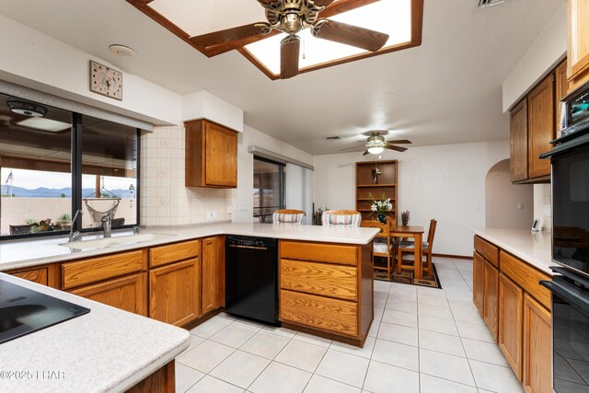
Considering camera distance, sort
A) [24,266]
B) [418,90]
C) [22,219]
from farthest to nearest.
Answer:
[418,90] > [22,219] > [24,266]

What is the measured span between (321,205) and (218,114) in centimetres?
395

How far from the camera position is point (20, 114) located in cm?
204

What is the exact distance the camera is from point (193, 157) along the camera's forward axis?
2938mm

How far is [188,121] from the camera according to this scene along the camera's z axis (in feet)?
9.74

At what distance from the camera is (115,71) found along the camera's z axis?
2.30 metres

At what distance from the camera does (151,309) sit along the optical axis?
2.05 metres

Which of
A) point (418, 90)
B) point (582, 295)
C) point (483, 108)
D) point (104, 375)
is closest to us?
point (104, 375)

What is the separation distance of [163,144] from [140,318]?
266 centimetres

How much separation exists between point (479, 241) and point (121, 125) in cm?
383

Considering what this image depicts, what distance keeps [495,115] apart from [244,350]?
4183 millimetres

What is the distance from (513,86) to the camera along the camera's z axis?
2.33 m

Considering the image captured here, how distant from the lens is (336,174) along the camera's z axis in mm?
6324

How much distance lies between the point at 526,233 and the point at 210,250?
300 centimetres

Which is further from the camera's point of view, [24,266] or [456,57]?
[456,57]

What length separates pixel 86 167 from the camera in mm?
2455

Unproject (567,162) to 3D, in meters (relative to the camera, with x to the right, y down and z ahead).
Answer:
(1.18, -0.15, 1.12)

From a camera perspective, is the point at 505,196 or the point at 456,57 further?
the point at 505,196

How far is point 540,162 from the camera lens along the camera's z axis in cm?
194

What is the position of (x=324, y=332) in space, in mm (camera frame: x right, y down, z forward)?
(257, 1169, 2234)

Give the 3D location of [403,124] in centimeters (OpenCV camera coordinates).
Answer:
(166, -109, 396)

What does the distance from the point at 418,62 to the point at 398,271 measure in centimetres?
314
